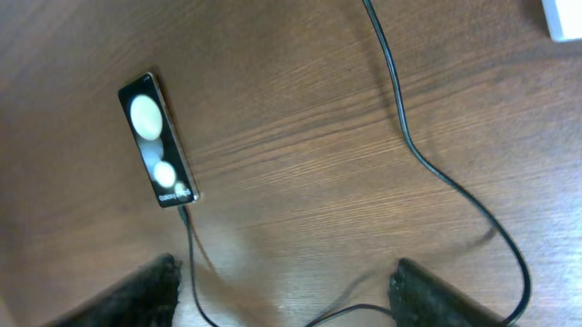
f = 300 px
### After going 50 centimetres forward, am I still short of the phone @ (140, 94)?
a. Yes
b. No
b

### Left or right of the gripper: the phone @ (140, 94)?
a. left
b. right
a

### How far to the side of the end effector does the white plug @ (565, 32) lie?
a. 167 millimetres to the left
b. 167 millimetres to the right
b

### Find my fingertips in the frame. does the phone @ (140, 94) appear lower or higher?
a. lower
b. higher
b

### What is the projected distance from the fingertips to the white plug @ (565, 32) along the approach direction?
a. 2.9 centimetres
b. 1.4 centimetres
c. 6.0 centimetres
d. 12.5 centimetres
d

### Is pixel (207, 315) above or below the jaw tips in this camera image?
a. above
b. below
b

